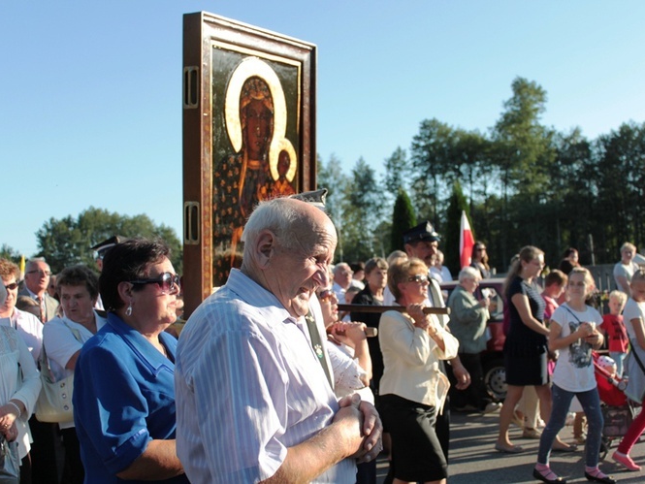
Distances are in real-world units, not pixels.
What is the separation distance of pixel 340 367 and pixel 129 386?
0.70 metres

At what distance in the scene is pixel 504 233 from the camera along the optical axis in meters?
76.9

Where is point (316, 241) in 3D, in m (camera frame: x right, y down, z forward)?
(-0.02, 0.00, 2.03)

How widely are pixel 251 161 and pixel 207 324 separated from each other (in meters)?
2.69

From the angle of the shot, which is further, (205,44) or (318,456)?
(205,44)

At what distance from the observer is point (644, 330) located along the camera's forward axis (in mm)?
6933

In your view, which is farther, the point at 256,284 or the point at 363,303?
the point at 363,303

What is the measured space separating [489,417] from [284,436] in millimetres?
8411

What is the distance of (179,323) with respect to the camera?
14.2 ft

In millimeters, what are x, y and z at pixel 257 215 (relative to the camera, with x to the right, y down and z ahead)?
(-178, -72, 2084)

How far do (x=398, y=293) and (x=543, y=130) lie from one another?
7250 cm

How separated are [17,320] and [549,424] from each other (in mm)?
4371

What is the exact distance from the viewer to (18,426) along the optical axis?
4.39 meters

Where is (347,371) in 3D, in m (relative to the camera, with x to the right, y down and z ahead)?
(0.08, 0.42, 2.47)

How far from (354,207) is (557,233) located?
2013 centimetres

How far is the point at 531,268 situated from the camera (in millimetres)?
7659

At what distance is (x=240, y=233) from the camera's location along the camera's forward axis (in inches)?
167

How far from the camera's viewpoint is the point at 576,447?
7.88 m

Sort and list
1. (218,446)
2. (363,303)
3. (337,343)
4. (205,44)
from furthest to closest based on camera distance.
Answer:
(363,303) > (337,343) > (205,44) > (218,446)

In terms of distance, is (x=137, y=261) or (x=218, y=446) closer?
(x=218, y=446)

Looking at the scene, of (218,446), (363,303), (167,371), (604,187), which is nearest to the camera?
(218,446)

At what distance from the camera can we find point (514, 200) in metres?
77.2

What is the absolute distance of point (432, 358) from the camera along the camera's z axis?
5.33 m
